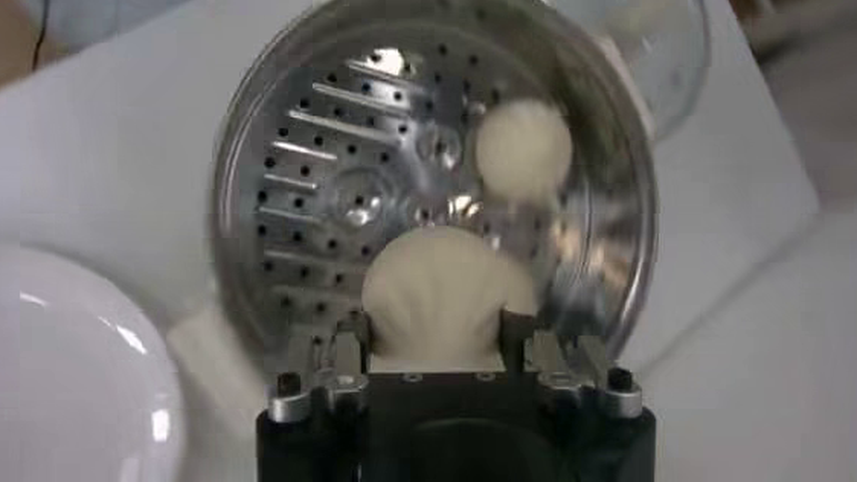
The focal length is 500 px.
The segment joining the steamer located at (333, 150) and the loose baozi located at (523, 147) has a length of 5.3 in.
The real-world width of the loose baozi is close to 2.8 in.
